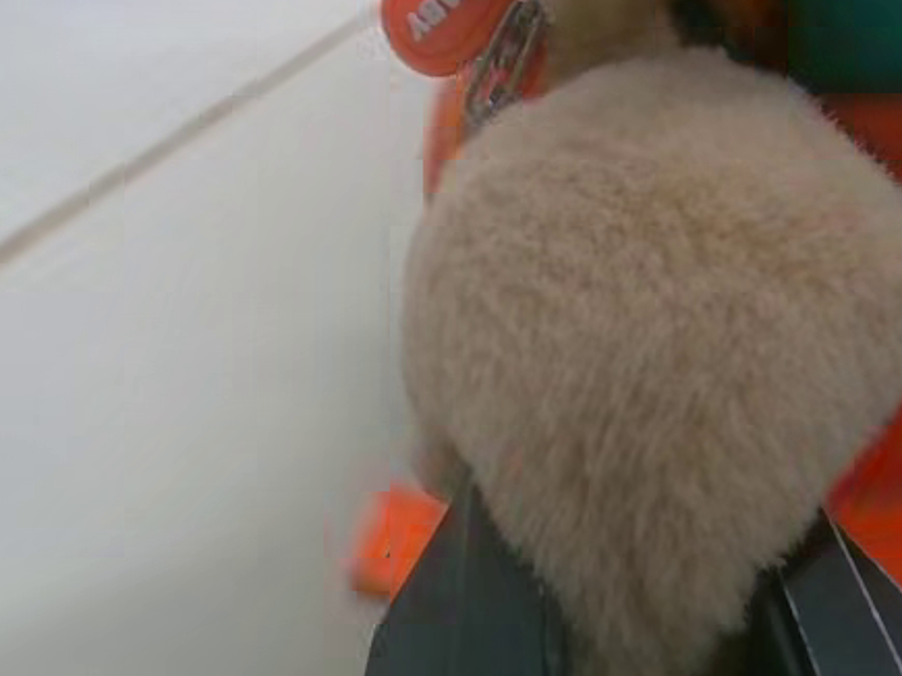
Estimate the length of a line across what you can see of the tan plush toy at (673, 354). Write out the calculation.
True span ≈ 4.4 cm
Edges: (413, 245), (874, 439)
Span in pixels = √((874 − 413)² + (439 − 245)²) = 500 px
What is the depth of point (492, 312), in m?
0.068
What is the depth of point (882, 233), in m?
0.066
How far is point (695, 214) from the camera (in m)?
0.067
